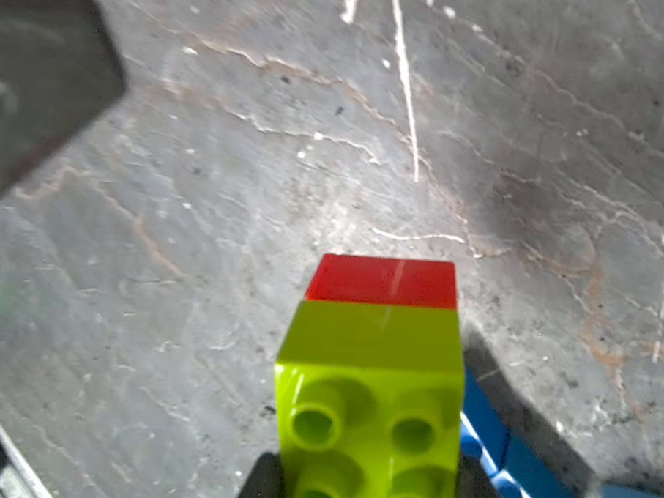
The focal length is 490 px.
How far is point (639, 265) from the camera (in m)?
0.146
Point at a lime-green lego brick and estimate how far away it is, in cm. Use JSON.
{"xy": [370, 383], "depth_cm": 8.3}
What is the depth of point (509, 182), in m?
0.155
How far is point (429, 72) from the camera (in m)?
0.158
